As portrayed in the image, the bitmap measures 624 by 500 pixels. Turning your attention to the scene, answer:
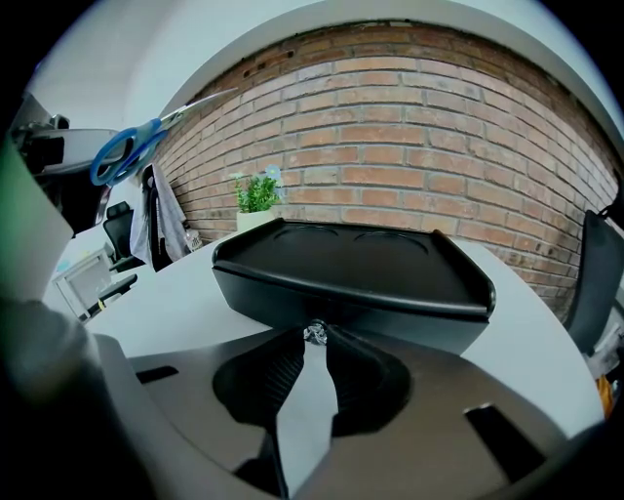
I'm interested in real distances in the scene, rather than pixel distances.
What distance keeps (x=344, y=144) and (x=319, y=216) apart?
0.239 metres

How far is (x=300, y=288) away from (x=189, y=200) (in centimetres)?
110.1

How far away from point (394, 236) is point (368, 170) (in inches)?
11.93

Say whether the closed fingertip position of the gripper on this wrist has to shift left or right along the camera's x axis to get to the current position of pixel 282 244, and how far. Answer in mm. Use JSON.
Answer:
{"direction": "left", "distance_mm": 27}

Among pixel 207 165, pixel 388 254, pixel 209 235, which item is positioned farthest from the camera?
pixel 209 235

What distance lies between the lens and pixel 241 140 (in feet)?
1.583

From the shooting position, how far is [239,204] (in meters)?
0.389

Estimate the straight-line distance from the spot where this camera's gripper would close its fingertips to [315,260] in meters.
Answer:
0.054

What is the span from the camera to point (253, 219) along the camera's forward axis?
0.367m

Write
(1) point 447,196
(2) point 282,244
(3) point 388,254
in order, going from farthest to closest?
(1) point 447,196 > (2) point 282,244 > (3) point 388,254

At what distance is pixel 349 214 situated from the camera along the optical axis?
450 mm

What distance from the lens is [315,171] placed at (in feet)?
1.426

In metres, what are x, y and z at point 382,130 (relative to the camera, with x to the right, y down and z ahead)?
(0.192, -0.326, 0.318)

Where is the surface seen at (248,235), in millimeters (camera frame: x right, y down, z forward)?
(-81, -17, 175)

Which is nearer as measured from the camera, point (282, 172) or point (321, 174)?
point (321, 174)

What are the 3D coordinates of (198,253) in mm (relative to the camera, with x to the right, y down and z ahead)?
(-316, 11, 349)

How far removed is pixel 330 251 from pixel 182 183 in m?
1.161

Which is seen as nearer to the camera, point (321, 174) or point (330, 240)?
point (330, 240)

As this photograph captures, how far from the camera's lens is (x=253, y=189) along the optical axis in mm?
366

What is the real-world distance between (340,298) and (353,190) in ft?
1.297

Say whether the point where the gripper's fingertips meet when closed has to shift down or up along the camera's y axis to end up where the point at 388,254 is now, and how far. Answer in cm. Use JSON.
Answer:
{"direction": "up", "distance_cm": 4.8}

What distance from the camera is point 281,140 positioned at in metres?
0.430

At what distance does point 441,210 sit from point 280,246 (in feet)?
1.496

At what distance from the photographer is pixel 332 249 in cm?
15.0

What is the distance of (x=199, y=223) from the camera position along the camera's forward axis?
0.821m

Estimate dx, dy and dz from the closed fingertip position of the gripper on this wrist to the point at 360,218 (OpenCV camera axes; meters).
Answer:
(0.155, -0.150, 0.335)

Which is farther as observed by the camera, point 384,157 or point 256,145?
point 256,145
